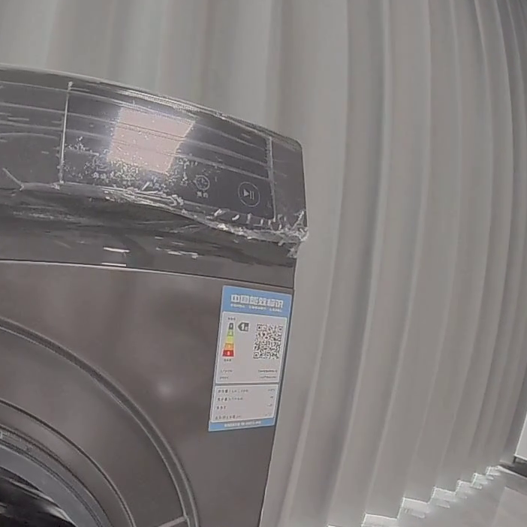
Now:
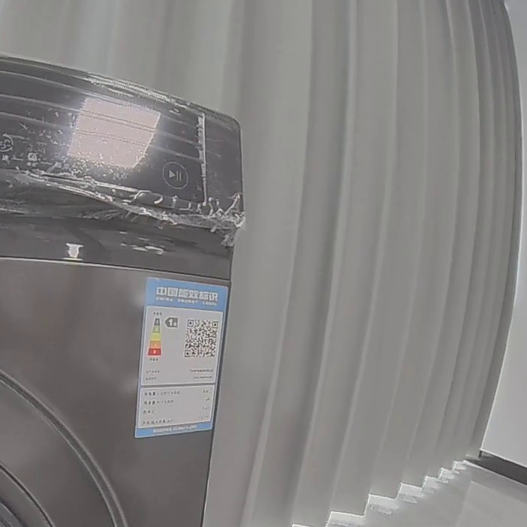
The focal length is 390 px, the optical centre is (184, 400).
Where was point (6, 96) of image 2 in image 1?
[100, 119]
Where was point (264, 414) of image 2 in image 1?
[304, 415]
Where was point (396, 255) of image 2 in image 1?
[433, 260]
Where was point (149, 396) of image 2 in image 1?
[222, 394]
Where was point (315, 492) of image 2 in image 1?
[352, 494]
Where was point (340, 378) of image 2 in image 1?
[377, 382]
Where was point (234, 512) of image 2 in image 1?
[274, 511]
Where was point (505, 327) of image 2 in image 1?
out of view
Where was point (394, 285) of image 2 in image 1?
[430, 290]
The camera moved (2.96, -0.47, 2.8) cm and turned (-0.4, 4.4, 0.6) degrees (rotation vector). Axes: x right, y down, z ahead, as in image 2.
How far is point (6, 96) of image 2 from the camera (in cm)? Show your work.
Match in image 1: (100, 119)
Lens distortion: too large to triangulate
Estimated depth ~ 16.9 cm
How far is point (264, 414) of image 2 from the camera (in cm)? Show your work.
Match in image 1: (304, 415)
Lens distortion: small
Without the rotation = (304, 415) rotated by (0.4, -4.4, -0.6) degrees = (272, 411)
Shift in x = 272 - 264 = 8 px, too small to triangulate
Estimated depth ~ 91.2 cm
